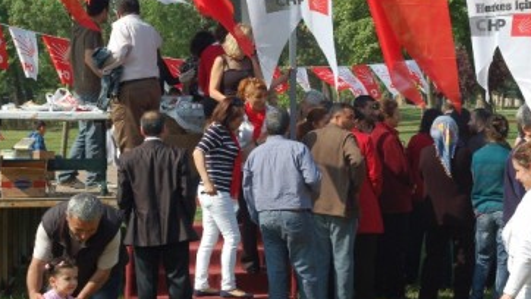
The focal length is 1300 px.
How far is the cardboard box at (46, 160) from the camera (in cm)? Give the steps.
Opposite edges: (49, 150), (49, 179)
True size ~ 26.3 cm
Apparent size = 179 - 150 = 29 px
Distance from the camera = focal length * true size / apparent size = 1300 * 26.3 / 29 = 1179.0 cm
